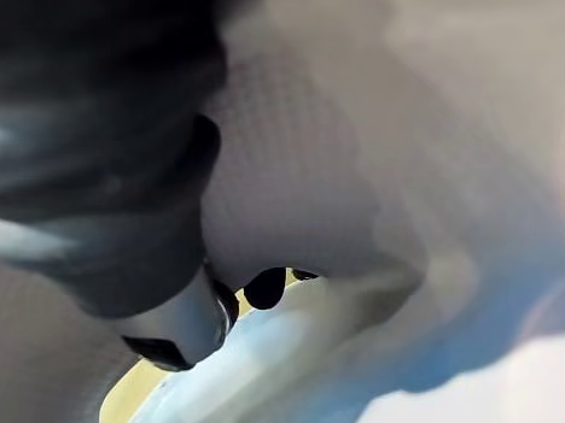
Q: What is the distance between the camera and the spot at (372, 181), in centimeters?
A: Approximately 8.7 centimeters.
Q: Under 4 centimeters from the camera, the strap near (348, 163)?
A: No.
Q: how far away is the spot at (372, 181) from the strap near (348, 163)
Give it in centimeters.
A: My estimate is 0.9 centimeters.
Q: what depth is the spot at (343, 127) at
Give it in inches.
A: Depth: 2.8 inches.
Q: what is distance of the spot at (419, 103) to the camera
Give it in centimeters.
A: The depth is 7.1 centimeters.
